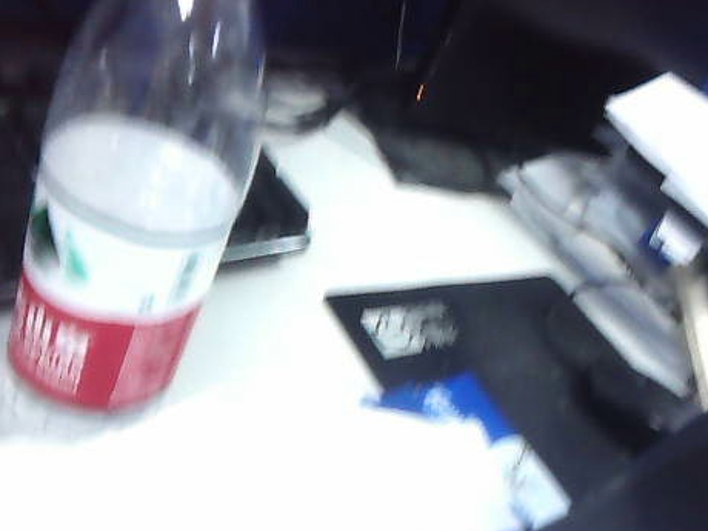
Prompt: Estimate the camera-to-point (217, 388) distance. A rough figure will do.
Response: 348 millimeters.

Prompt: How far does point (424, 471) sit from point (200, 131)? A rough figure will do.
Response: Around 166 millimeters.

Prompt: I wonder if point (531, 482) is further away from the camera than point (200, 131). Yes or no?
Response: Yes

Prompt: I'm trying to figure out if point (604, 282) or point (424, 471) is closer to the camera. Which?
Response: That's point (424, 471).

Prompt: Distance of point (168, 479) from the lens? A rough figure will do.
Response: Roughly 300 millimeters.

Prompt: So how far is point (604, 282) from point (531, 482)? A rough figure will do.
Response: 313 millimeters or so.

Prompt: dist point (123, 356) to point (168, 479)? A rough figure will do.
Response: I get 76 millimeters.

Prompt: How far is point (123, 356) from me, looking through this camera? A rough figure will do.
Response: Roughly 251 millimeters from the viewpoint.

